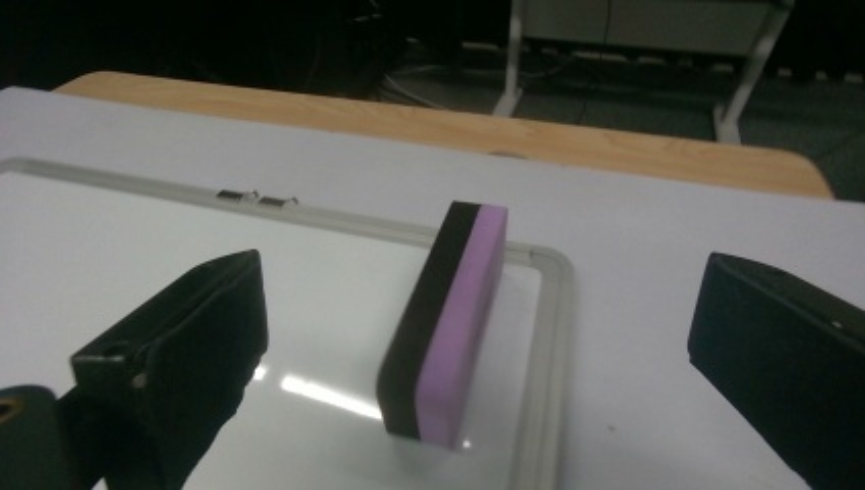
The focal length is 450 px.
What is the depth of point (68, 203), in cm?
31.5
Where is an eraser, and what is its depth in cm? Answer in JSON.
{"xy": [427, 366], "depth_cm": 15.7}
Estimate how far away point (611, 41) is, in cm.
153.1
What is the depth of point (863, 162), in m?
1.41
